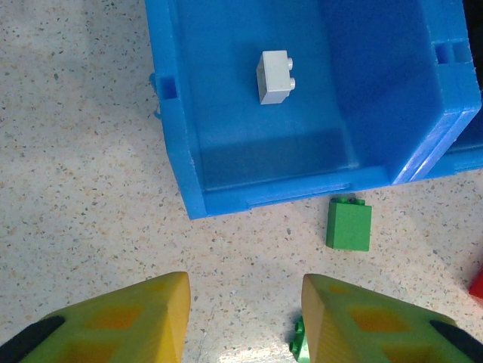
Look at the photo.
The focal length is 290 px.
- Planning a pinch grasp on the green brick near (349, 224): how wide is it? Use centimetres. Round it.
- 3 cm
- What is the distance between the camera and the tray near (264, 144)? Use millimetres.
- 251 mm
